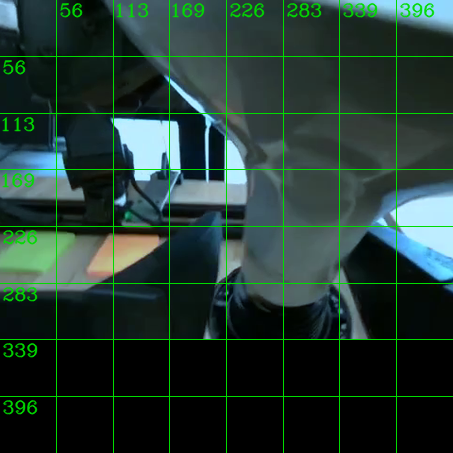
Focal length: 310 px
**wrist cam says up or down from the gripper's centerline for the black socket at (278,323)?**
down

